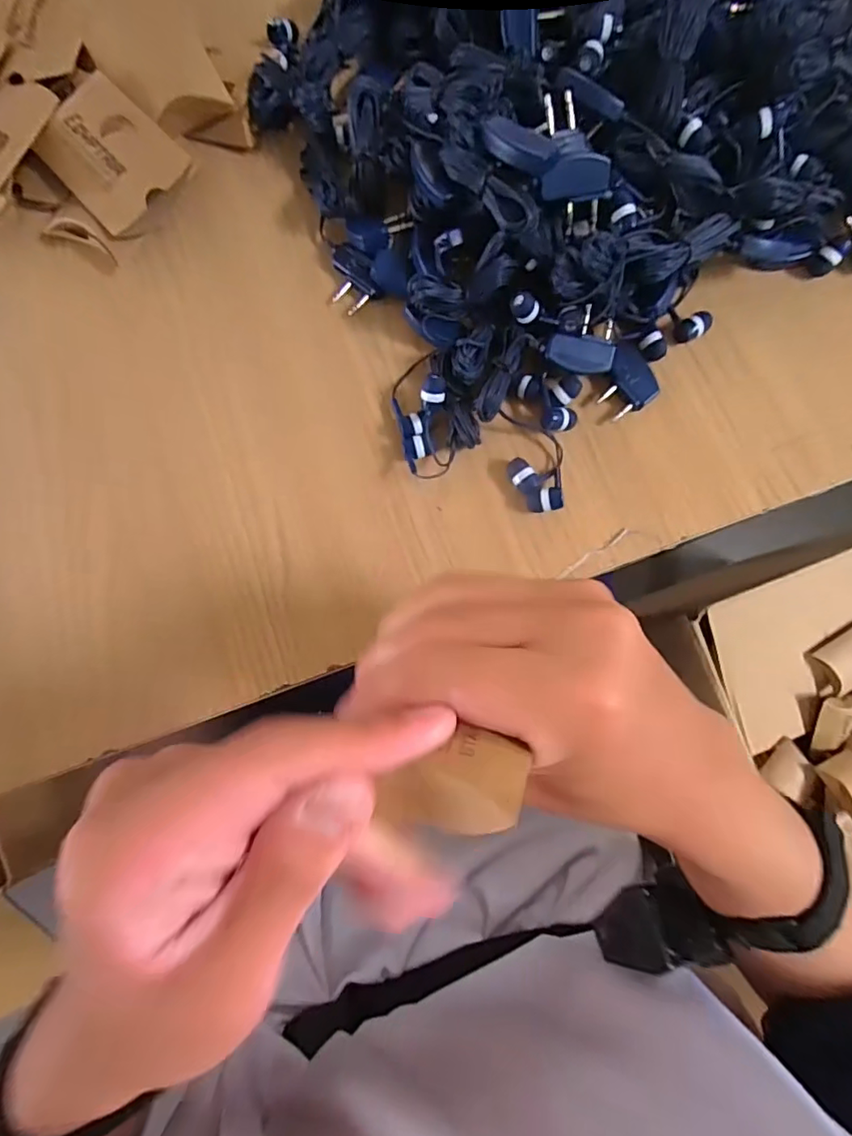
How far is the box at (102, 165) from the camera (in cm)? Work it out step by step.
Opposite edges: (72, 93), (169, 190)
Real span ≈ 7.7 cm
Apparent span = √((169 - 72)² + (190 - 93)²) = 137 px
Focal length ≈ 530 px
Distance from the camera = focal length × real span / apparent span = 530 × 7.7 / 137 = 29.8 cm
